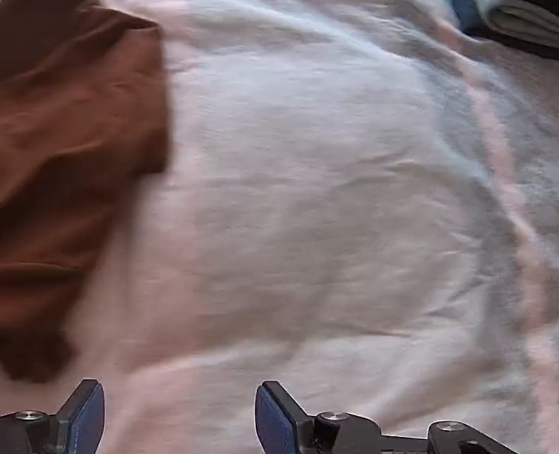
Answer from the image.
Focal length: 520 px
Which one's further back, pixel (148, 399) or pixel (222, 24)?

It's pixel (222, 24).

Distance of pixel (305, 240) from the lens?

Around 391 mm.

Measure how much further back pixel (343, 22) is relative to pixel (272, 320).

Looks like 124 mm.

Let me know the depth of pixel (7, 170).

About 366 mm from the camera.

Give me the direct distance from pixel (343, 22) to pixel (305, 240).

238 mm

